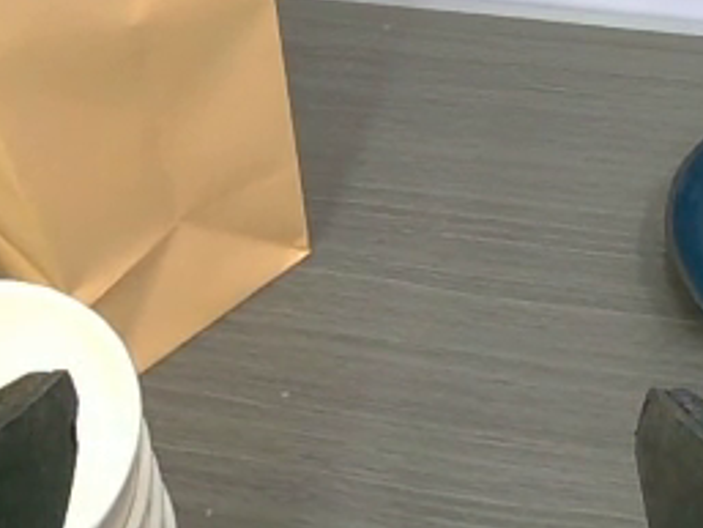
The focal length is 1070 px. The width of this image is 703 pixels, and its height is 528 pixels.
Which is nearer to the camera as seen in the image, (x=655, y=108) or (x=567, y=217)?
(x=567, y=217)

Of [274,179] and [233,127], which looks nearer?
[233,127]

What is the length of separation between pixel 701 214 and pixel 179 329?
0.727 ft

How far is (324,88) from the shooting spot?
553mm

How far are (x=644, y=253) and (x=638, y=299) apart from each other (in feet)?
0.090

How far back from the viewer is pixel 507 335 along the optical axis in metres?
0.437

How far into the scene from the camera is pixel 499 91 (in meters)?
0.544

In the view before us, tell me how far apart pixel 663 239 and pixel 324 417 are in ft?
0.563

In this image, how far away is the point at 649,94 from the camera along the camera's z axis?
0.535m

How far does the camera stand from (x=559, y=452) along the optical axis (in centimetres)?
39.8

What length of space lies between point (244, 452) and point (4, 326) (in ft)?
0.571

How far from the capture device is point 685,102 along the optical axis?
1.735 feet

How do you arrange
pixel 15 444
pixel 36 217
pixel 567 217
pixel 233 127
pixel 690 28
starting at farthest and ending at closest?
pixel 690 28 → pixel 567 217 → pixel 233 127 → pixel 36 217 → pixel 15 444

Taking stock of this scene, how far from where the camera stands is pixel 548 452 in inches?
15.69

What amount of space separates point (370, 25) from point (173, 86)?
24.2cm

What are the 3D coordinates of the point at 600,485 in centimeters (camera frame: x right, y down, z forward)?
(9.1, 8.1, 38.8)

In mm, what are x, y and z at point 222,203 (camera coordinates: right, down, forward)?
(-50, -23, 418)

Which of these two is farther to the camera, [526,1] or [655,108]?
[526,1]

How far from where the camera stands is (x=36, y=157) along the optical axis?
340 mm

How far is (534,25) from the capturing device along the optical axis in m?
0.578

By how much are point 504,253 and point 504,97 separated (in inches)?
4.22

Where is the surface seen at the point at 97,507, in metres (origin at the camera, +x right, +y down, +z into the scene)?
(-0.050, 0.048, 0.212)

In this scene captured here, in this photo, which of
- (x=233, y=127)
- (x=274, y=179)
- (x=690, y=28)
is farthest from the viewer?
(x=690, y=28)
